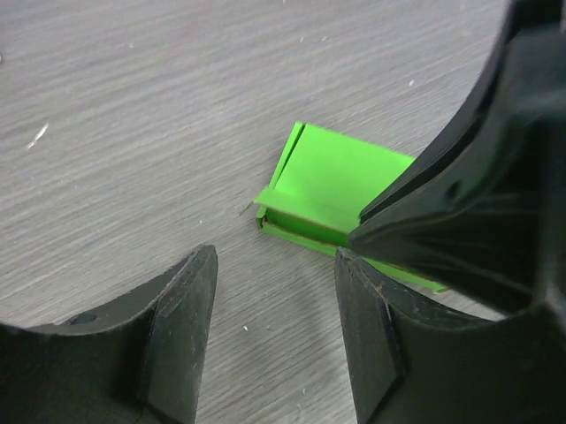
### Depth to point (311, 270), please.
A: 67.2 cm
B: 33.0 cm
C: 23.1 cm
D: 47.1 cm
C

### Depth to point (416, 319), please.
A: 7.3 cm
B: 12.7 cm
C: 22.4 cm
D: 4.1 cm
A

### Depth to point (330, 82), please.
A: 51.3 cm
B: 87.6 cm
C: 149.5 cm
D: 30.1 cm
D

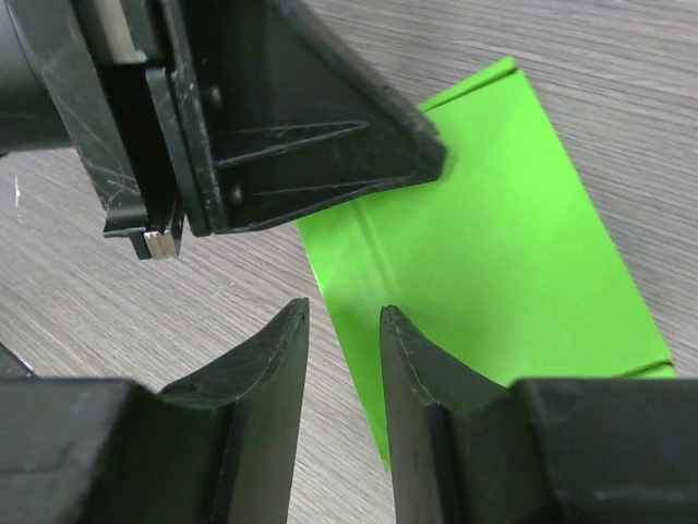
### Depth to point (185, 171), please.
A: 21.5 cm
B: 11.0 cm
B

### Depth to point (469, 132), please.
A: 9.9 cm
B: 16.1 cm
B

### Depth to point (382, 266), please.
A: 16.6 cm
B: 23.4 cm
A

